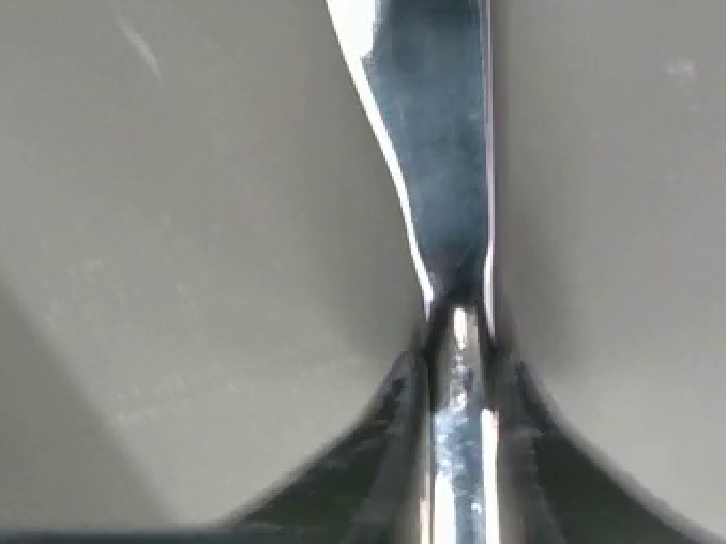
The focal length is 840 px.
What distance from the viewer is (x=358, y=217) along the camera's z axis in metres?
0.13

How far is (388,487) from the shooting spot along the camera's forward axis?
0.09 meters

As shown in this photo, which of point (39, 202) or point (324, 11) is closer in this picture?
point (324, 11)

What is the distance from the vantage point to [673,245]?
13.0cm

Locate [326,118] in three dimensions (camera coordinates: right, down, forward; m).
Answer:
(-0.005, -0.023, 0.126)

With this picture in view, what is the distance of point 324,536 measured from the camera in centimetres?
7.5

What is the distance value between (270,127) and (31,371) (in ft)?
0.22

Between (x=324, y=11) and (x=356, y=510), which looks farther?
(x=324, y=11)

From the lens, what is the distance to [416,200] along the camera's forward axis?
5.11 inches

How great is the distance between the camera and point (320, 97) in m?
0.12

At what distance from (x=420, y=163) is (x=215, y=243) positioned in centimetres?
3.7

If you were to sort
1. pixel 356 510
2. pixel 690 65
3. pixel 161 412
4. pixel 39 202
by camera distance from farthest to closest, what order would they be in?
1. pixel 161 412
2. pixel 39 202
3. pixel 690 65
4. pixel 356 510

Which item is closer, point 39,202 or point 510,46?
point 510,46

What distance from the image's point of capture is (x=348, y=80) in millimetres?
123

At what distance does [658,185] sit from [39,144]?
0.10 m

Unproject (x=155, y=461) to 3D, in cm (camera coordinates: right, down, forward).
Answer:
(-3.9, 3.6, 16.8)

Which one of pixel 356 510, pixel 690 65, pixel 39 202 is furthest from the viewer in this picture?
pixel 39 202

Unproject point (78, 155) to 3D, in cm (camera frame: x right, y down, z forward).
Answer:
(-4.3, -1.8, 13.5)

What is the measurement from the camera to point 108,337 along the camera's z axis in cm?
15.4

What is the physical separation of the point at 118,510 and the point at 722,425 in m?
0.12

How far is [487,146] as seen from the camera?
0.407 feet

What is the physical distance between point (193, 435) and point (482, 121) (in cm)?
8.3
